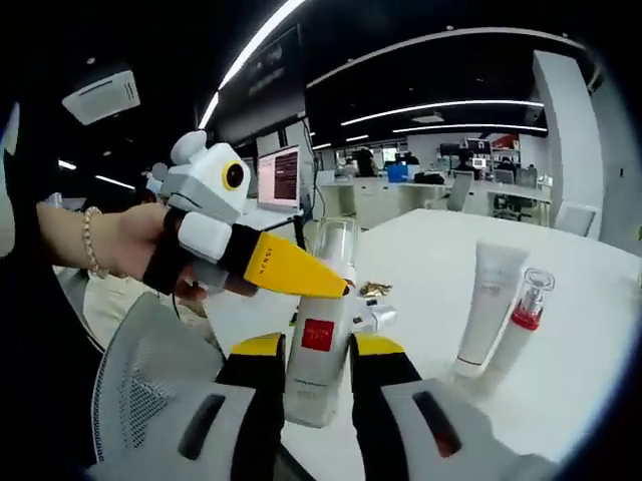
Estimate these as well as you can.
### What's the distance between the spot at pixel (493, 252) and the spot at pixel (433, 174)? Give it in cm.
261.0 centimeters.

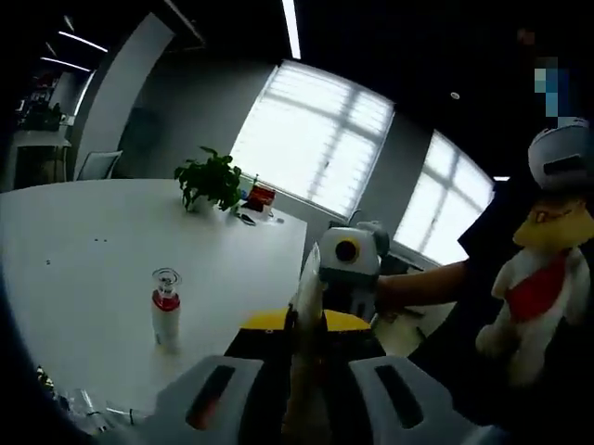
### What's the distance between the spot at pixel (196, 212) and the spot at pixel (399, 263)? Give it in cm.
215.2 centimeters.

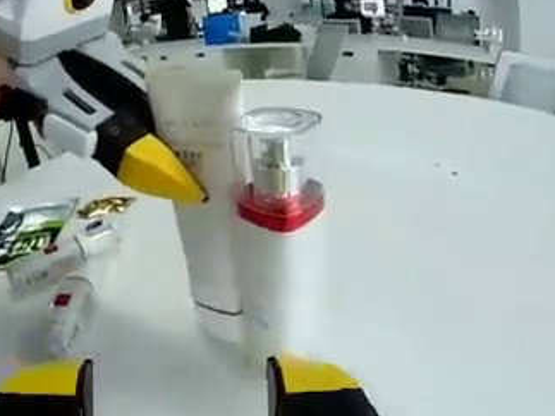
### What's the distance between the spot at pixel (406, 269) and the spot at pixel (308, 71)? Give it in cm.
204.6 centimeters.

